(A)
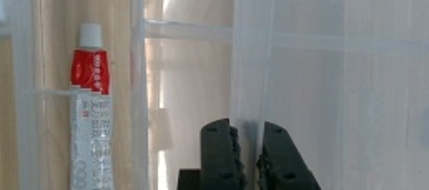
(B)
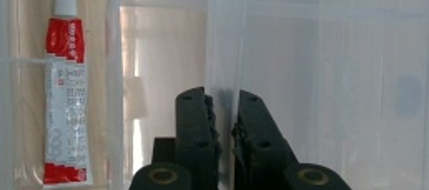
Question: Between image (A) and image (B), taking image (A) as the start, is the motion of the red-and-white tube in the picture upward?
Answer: yes

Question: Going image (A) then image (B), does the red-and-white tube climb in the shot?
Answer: yes

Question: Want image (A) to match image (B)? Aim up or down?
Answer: down

